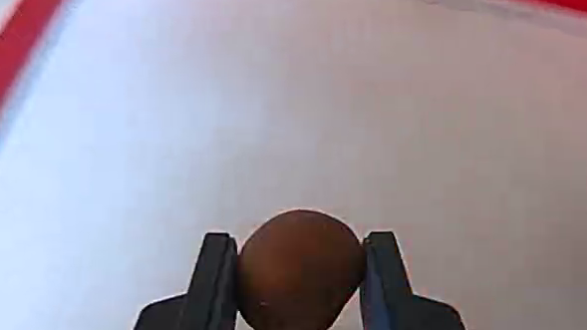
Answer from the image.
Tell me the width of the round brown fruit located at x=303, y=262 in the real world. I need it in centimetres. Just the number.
2.1
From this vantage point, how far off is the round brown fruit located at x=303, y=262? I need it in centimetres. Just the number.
10.6
